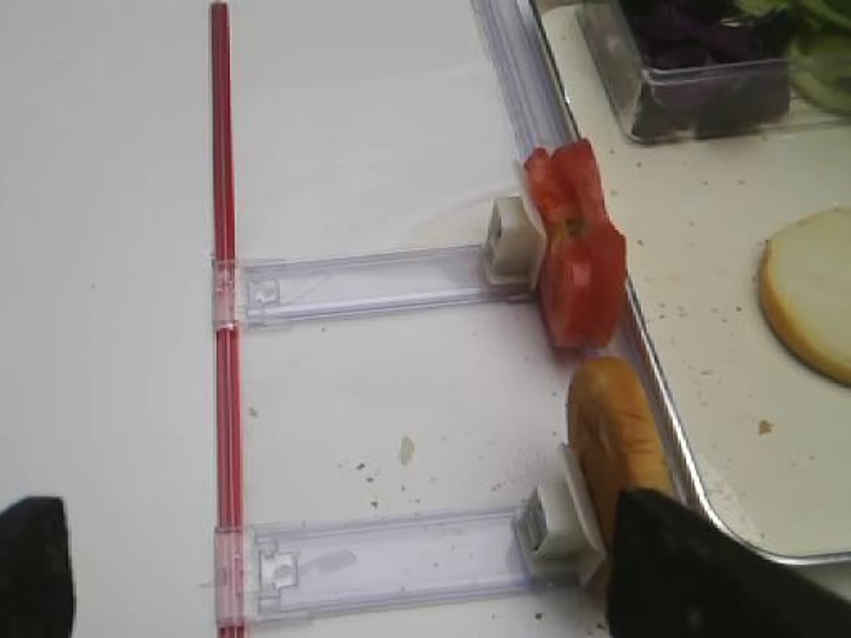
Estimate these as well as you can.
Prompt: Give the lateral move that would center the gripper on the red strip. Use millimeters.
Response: Looks like 45 millimetres left.

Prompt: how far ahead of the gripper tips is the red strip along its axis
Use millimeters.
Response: The red strip: 224 millimetres.

